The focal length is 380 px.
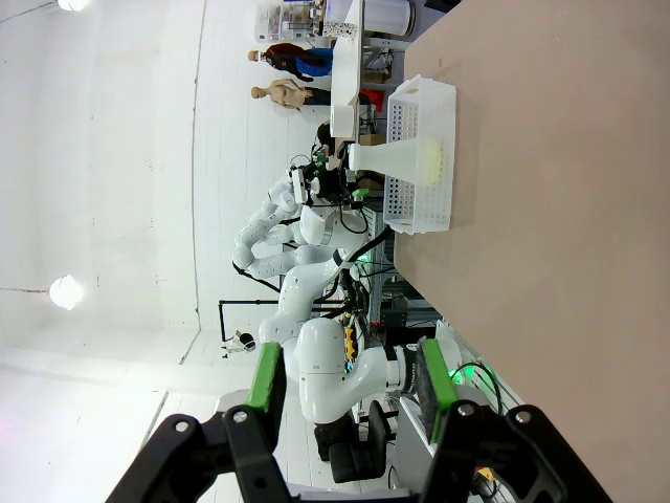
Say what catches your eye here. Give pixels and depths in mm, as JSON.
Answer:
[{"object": "basket", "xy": [419, 216], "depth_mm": 701}, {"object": "flask", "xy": [392, 158], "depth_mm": 707}]

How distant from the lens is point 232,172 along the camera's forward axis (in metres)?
4.587

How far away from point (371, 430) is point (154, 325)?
356.8 cm

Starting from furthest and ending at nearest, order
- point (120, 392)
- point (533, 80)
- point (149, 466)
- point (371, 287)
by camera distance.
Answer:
point (120, 392), point (371, 287), point (533, 80), point (149, 466)

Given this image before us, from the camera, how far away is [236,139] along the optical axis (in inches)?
176.85

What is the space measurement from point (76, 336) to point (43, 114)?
3.077 m

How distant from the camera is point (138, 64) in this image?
3960mm

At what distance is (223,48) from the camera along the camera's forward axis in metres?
4.159

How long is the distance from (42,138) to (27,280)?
6.533ft

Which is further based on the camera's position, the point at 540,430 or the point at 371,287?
the point at 371,287

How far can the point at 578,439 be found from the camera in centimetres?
30.7

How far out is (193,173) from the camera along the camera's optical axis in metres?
4.453

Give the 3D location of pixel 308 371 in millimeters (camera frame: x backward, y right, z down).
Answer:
(-832, -64, 254)

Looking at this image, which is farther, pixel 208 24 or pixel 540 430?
pixel 208 24

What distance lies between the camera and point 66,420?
2.650 metres

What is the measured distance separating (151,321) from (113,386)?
1492 millimetres

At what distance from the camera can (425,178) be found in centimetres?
68.6

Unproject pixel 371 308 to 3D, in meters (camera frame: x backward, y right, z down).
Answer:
(-2.021, 0.186, 0.264)
